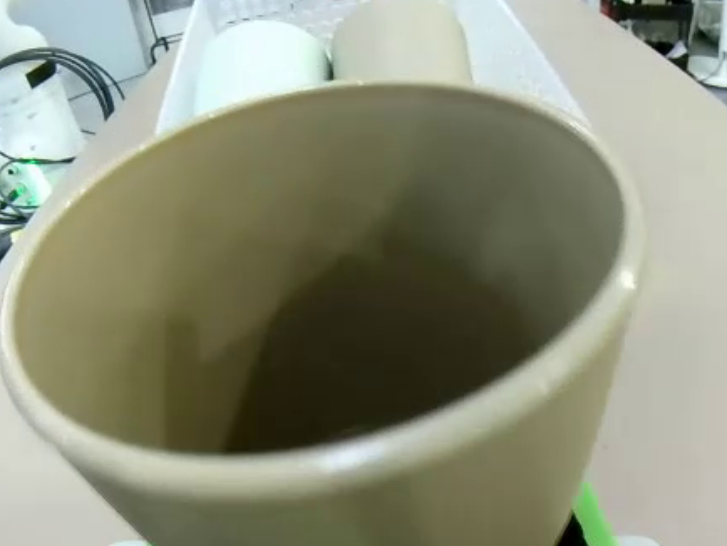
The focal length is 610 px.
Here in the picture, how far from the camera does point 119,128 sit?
59.3cm

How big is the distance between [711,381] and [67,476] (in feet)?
0.95

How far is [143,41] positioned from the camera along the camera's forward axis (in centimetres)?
374.2

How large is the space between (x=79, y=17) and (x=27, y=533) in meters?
4.20

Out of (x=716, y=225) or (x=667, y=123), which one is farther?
(x=667, y=123)

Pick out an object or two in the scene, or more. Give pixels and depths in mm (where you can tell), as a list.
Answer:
- mint cup (258, 62): 314 mm
- basket (491, 27): 383 mm
- brown cup (335, 365)

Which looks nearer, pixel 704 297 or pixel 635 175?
pixel 704 297

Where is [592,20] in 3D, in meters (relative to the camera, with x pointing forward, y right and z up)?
(0.659, 0.274, 0.309)

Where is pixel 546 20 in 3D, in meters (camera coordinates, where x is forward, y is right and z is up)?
(0.672, 0.219, 0.308)

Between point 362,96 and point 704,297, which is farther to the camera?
point 704,297

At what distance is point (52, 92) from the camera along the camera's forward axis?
0.74m

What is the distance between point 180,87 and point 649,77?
40.9 centimetres

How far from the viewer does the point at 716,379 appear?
230 millimetres

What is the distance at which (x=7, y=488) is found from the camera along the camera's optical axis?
0.24 meters

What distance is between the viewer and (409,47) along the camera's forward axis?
1.023 feet

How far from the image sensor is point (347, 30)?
33.6 centimetres

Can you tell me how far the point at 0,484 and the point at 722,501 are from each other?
313mm

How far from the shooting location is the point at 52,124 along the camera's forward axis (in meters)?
0.75
